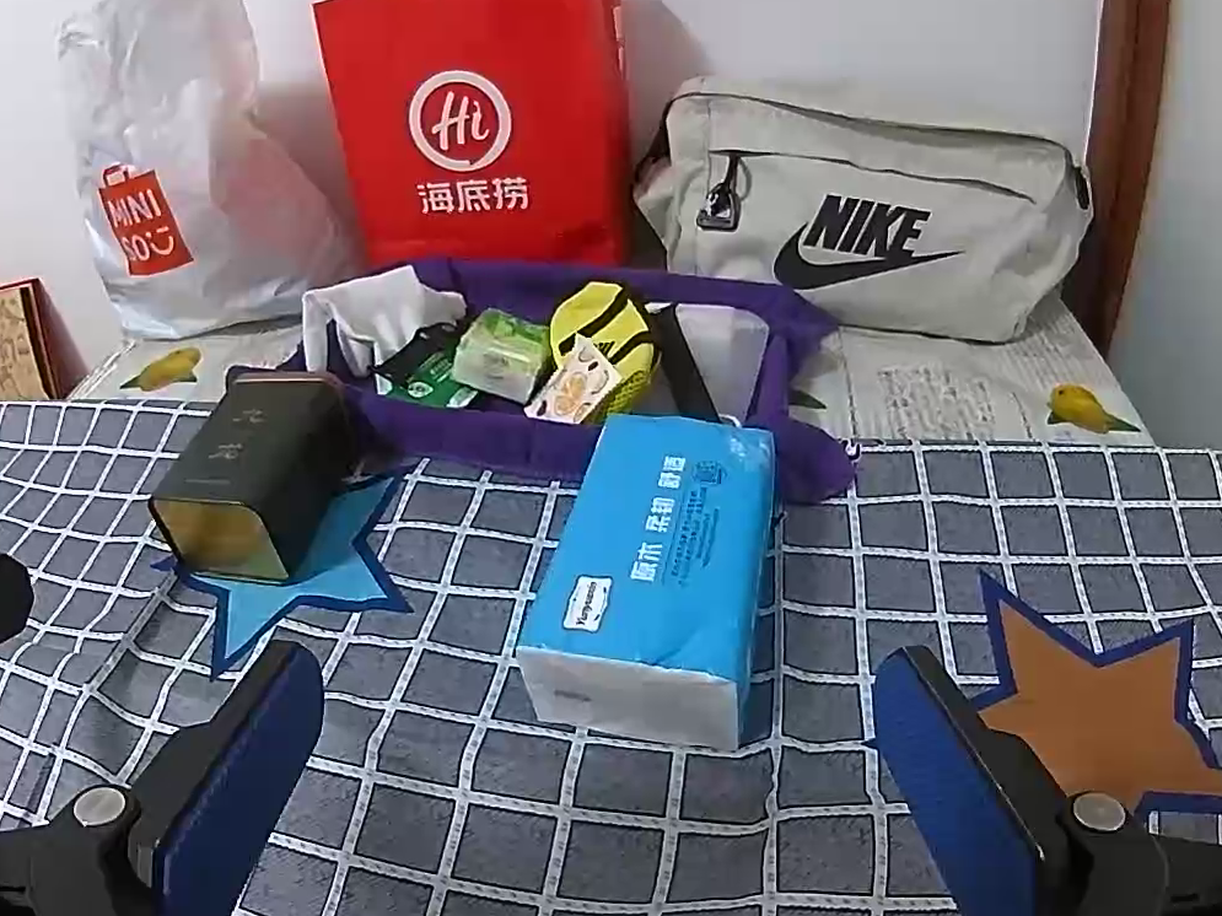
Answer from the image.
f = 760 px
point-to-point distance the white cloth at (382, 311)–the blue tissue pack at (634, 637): 34.9 cm
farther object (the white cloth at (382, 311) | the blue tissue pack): the white cloth
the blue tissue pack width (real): 8.7 cm
